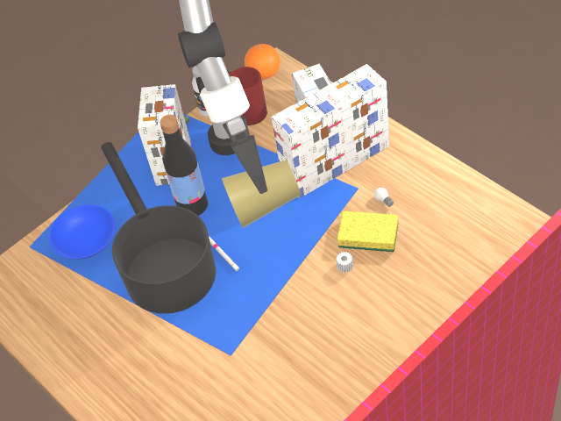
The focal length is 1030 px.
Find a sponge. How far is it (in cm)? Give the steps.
Pixel: (367, 231)
Opposite edges: (339, 228), (396, 233)
Span in the image = sqrt((396 - 339)^2 + (233 - 228)^2) = 57 px
Physical span: about 10.3 cm
Distance from the camera = focal length * physical span / span in the image = 1030 * 10.3 / 57 = 186.1 cm
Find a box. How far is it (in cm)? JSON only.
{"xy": [333, 128], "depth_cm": 186.4}
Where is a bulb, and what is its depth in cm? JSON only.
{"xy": [383, 196], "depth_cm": 189.8}
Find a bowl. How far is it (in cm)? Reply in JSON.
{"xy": [82, 231], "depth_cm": 194.7}
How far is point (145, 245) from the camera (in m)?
1.900
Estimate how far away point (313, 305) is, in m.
1.791
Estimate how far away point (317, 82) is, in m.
2.020
